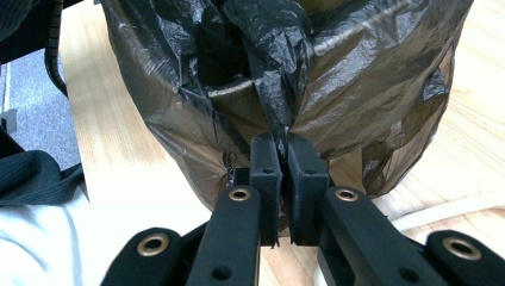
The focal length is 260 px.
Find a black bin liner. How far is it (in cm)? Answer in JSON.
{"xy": [325, 69], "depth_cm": 8.8}
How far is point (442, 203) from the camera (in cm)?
19.3
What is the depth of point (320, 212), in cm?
7.6
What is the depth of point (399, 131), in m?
0.157
